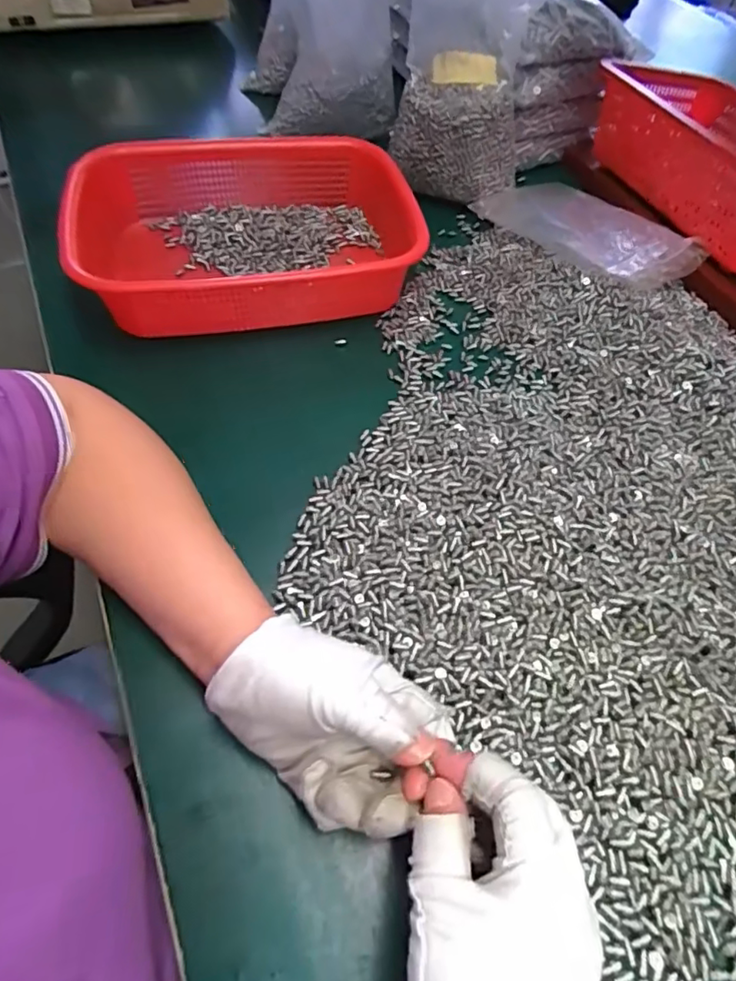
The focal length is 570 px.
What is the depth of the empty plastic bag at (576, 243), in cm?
58.0
